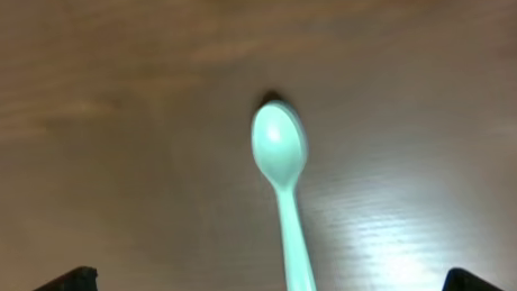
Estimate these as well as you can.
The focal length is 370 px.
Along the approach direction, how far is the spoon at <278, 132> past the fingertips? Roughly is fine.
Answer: Still 15 centimetres.
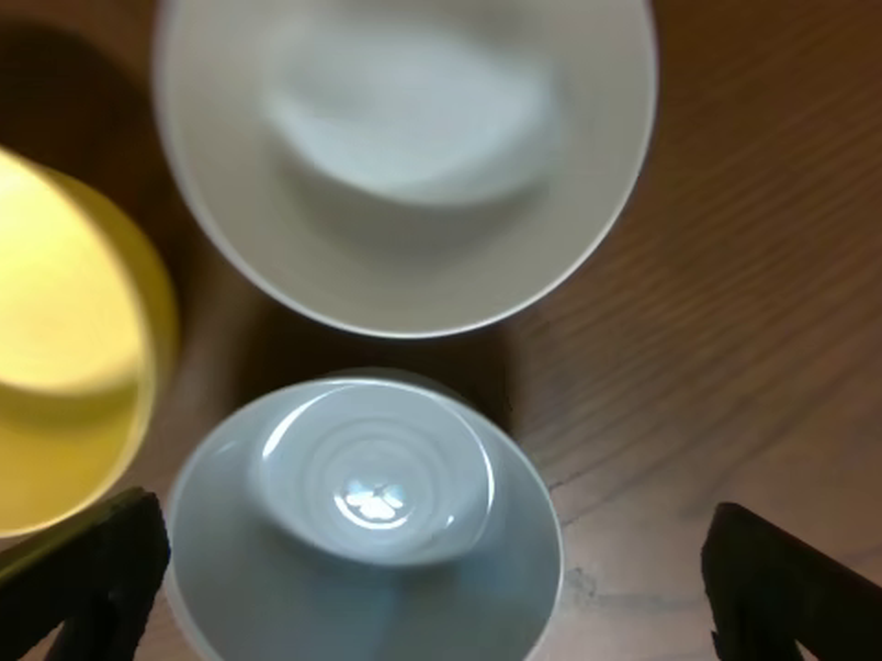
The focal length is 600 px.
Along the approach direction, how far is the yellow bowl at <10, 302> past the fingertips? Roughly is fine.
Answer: Still 12 centimetres.
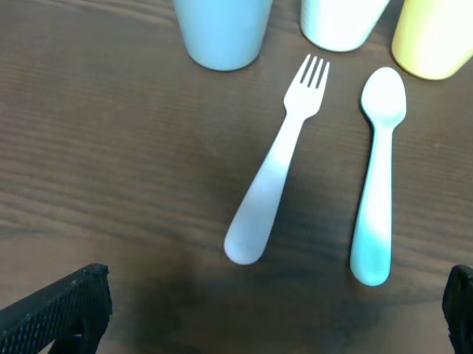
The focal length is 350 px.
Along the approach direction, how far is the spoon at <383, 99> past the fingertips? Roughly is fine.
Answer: Still 18 centimetres.
